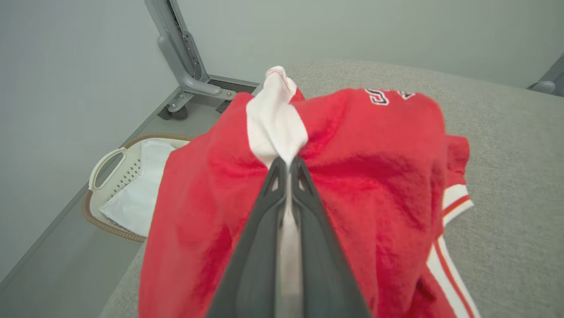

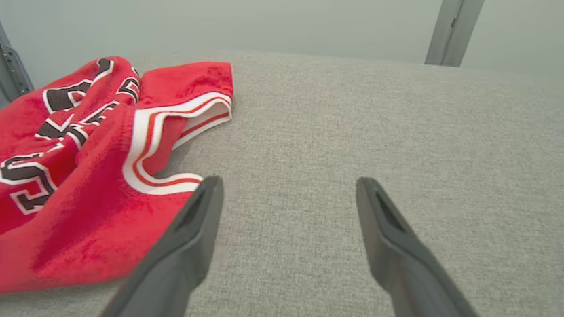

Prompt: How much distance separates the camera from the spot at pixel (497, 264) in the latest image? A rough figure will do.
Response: Approx. 18 centimeters

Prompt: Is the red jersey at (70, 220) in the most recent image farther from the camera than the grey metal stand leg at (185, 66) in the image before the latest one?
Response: No

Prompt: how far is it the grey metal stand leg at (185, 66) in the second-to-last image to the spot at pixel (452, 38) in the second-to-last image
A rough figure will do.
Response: Approx. 75 centimeters

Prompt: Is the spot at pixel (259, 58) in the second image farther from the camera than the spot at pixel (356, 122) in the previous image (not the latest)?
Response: Yes

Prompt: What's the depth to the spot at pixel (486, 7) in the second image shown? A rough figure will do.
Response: Approx. 63 centimeters

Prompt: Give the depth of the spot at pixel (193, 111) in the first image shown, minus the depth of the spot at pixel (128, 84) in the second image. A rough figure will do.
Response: 54 centimeters

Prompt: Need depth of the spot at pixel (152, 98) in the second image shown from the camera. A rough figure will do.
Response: Approx. 25 centimeters

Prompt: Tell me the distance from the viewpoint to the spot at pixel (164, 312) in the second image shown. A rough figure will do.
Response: Approx. 7 centimeters

